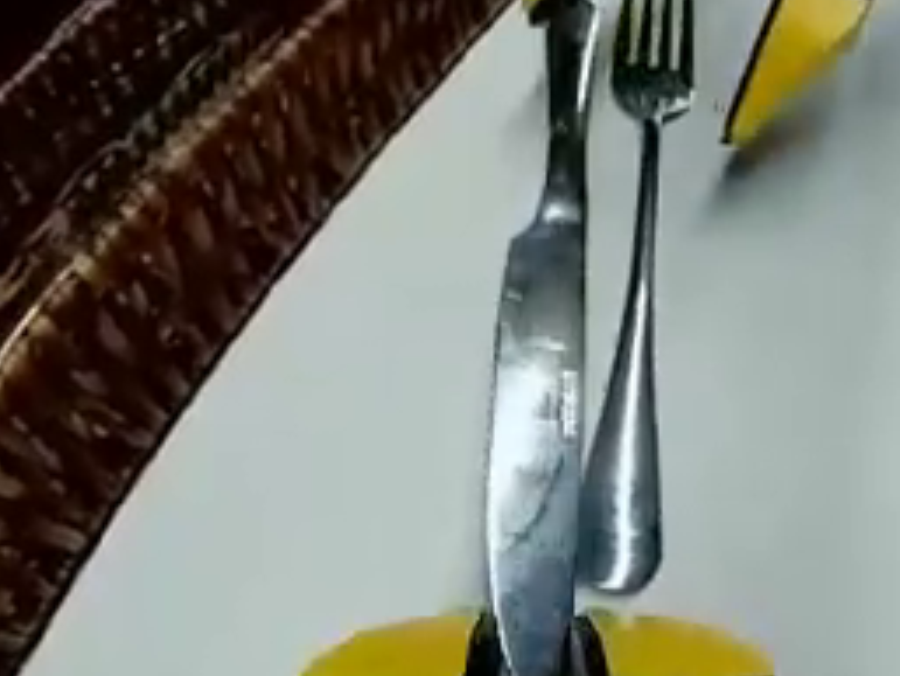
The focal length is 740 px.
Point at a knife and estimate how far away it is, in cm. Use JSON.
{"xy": [544, 281], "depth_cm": 17.3}
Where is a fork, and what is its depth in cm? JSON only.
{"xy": [653, 61], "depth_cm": 22.7}
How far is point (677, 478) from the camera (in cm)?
15.2
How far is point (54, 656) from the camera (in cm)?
12.8
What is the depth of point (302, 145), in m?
0.173
